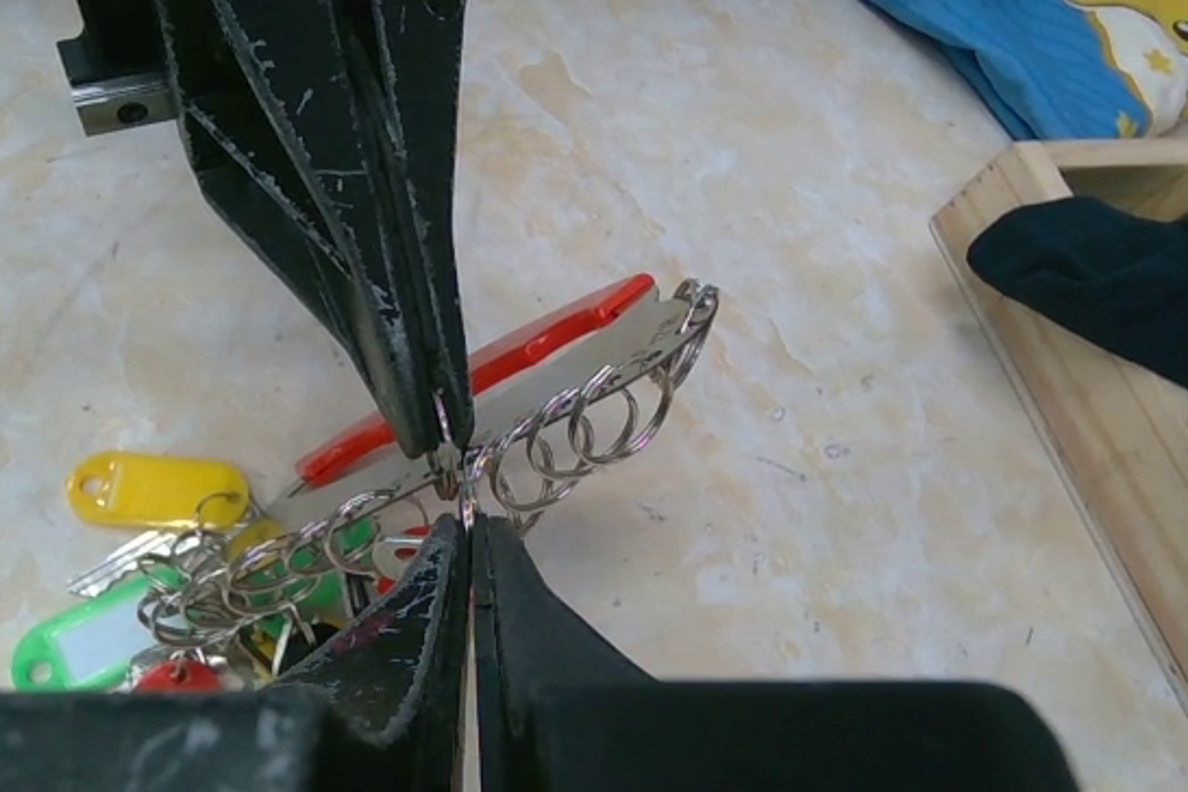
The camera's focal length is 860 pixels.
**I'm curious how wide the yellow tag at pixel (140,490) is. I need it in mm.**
20 mm

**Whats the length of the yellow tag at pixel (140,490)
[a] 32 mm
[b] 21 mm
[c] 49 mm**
c

